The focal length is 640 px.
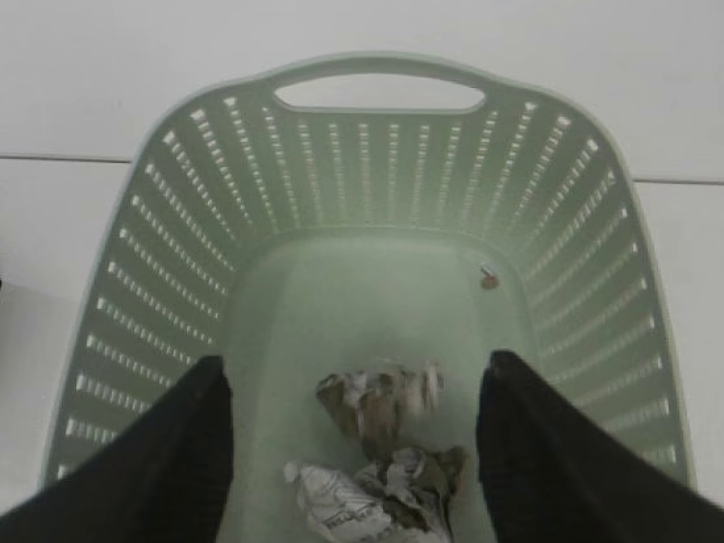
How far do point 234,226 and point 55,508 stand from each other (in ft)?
0.625

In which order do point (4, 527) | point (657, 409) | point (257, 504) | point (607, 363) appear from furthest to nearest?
point (257, 504) → point (607, 363) → point (657, 409) → point (4, 527)

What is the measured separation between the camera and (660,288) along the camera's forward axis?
0.176 metres

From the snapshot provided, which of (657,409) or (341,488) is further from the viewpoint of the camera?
(341,488)

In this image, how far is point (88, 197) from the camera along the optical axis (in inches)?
11.64

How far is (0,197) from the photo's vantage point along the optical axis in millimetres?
297

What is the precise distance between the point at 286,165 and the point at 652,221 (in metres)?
0.161

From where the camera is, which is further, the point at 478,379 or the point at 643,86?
the point at 643,86

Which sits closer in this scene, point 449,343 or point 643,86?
point 449,343

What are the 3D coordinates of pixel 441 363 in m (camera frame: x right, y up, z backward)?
(0.032, -0.037, -0.261)

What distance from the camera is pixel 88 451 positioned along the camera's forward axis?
18.1cm

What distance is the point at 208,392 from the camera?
0.333 feet

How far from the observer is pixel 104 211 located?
0.293 meters

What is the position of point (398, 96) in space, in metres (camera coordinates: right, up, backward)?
(0.018, 0.086, -0.312)

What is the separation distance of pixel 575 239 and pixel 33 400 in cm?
21.9

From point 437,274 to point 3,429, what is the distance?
7.30 inches

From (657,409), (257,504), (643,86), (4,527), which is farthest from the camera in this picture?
(643,86)

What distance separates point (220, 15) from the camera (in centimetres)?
33.0

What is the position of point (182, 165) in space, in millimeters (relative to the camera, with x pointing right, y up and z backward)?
(-60, 35, -213)

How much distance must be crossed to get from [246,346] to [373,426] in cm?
6.2

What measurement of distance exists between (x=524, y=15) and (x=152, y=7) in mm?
193

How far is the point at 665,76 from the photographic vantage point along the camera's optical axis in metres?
0.307

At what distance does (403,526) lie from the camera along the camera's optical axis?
215 mm
